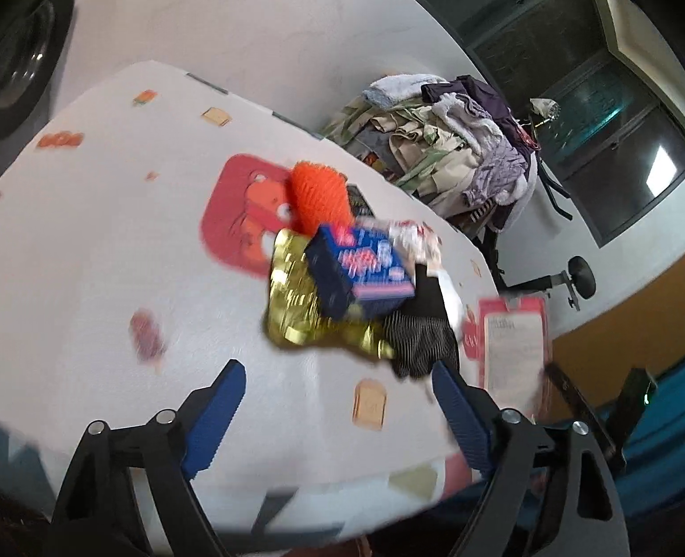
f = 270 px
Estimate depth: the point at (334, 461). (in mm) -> 191 mm
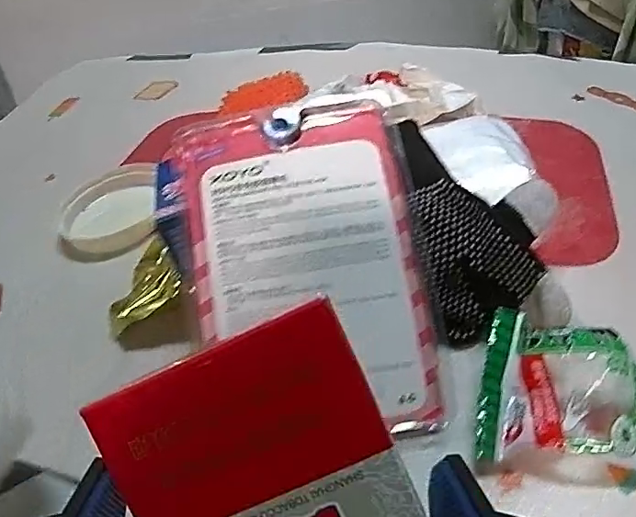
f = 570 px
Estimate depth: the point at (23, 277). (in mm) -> 361 mm
